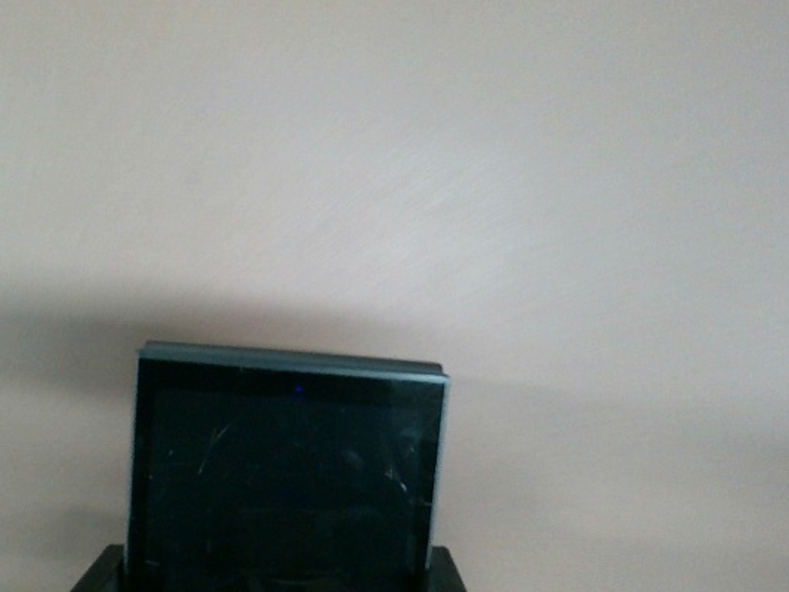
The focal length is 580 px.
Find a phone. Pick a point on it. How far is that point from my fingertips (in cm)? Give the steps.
Where the fingertips would meet: at (281, 566), depth ≈ 16.4 cm
Phone: at (283, 466), depth ≈ 13.3 cm
Forward = object depth - fingertip depth = 13.3 - 16.4 = -3.1 cm
Right of the fingertips ≈ 0.3 cm
Down from the fingertips ≈ -3.4 cm
Straight-line distance = √(forward² + right² + down²) = √((-3.1)² + 0.3² + (-3.4)²) = 4.6 cm
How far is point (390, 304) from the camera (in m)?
0.20
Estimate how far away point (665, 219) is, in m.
0.20
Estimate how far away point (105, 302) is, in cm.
19.3
